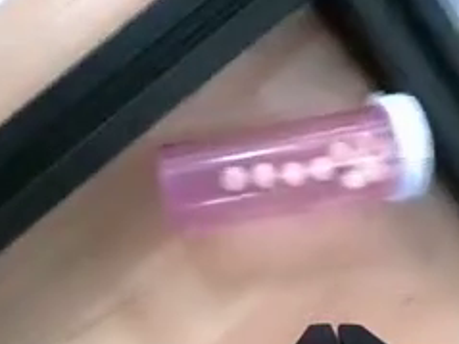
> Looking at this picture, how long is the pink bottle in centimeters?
6.8 centimeters
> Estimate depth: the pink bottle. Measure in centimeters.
15.5 centimeters
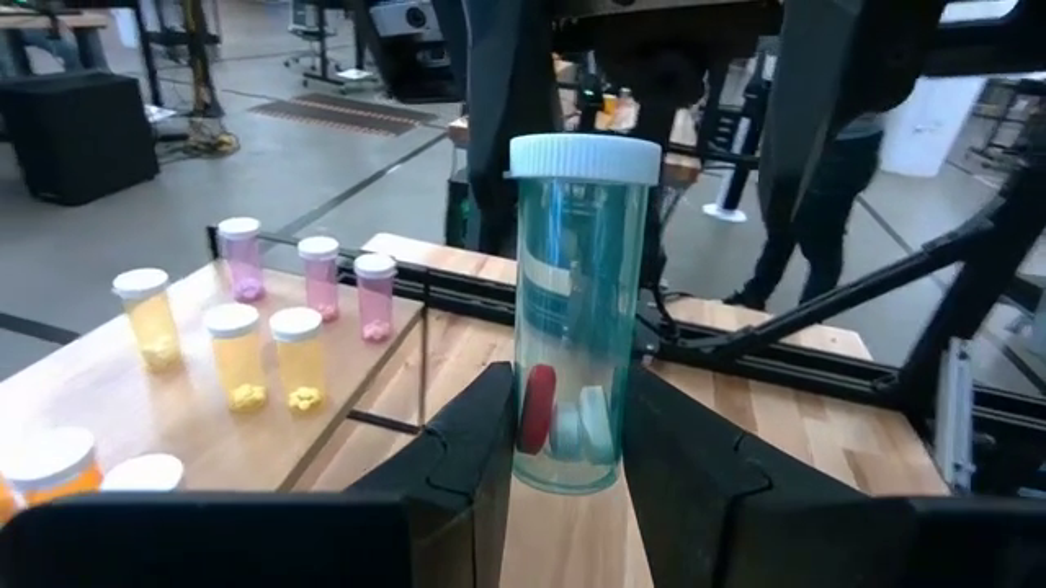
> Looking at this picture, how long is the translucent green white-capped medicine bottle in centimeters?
6.2 centimeters
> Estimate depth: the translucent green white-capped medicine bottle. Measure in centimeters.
9.1 centimeters
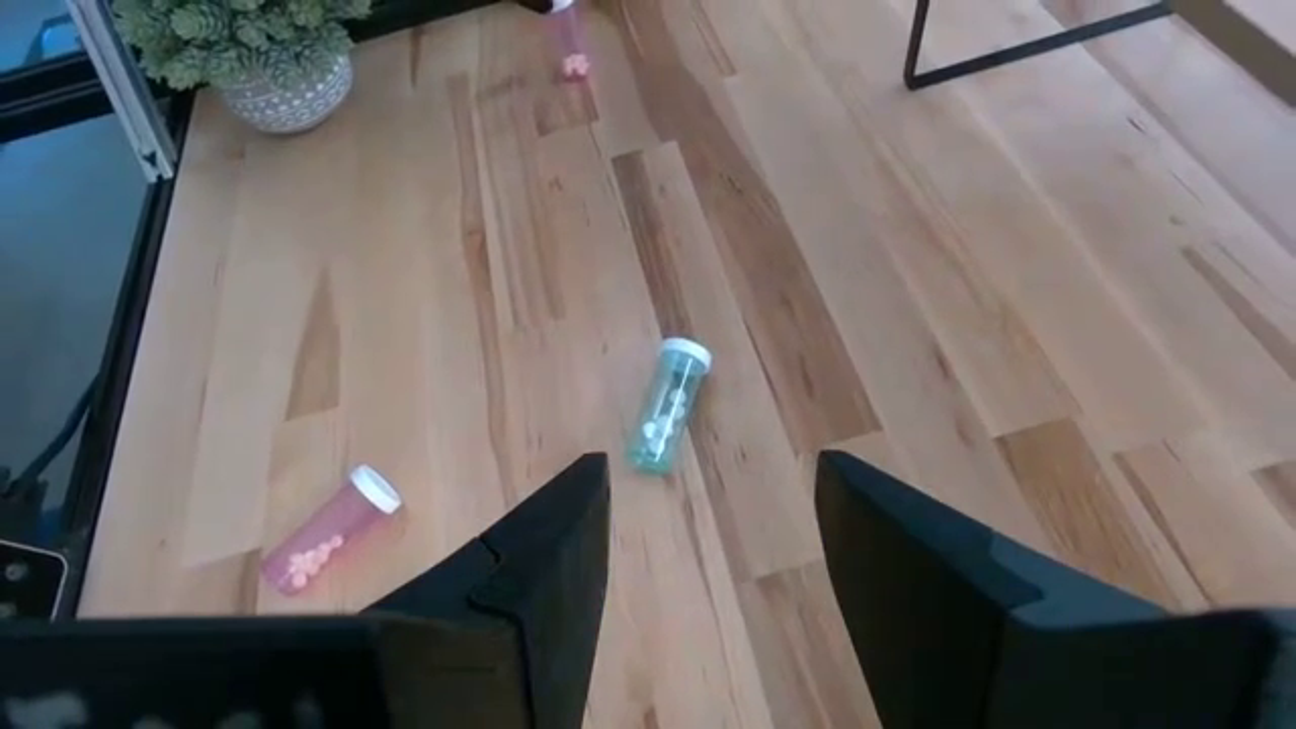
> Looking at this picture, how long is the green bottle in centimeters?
6.6 centimeters
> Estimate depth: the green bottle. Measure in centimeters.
31.8 centimeters
